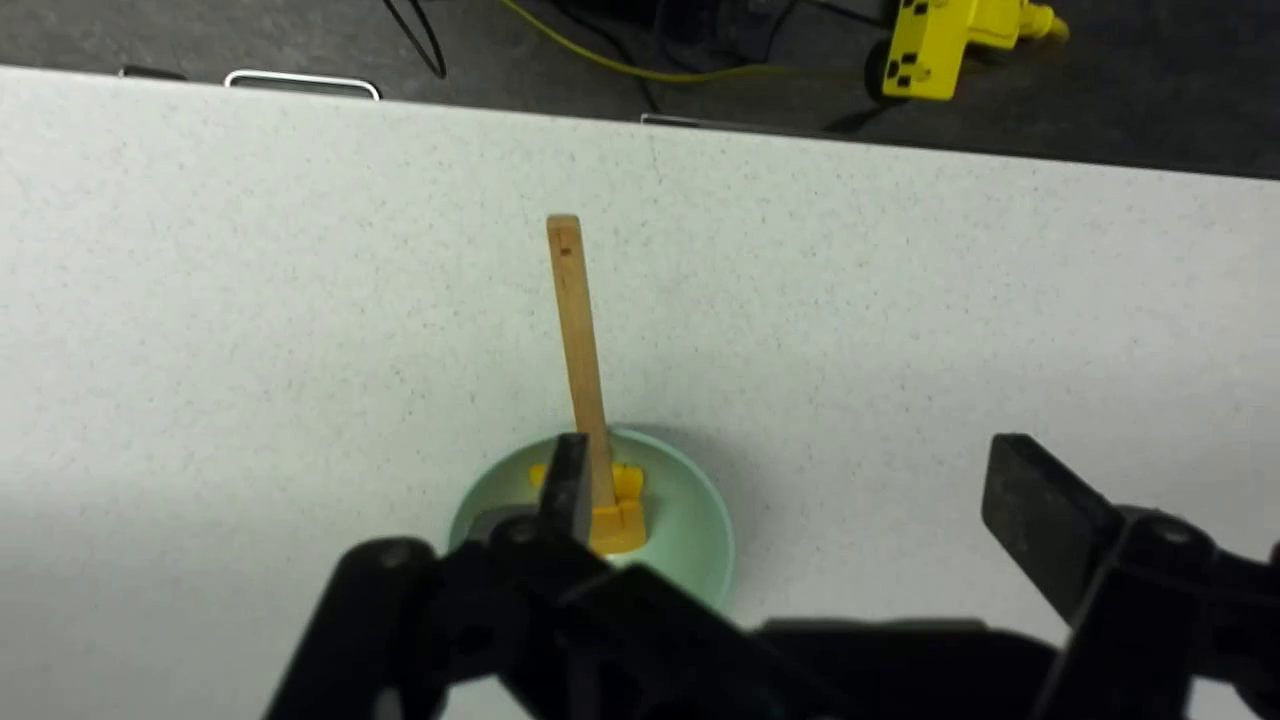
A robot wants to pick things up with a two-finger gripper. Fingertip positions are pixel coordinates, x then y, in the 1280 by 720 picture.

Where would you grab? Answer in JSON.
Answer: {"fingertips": [[538, 323], [616, 315]]}

